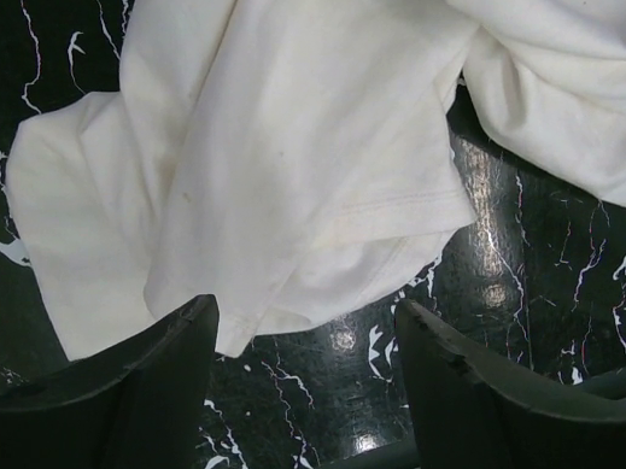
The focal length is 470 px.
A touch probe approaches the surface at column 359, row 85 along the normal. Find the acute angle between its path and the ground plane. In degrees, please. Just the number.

72

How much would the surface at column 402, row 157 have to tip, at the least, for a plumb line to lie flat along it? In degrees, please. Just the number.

86

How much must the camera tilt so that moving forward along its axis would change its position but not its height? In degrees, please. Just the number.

74

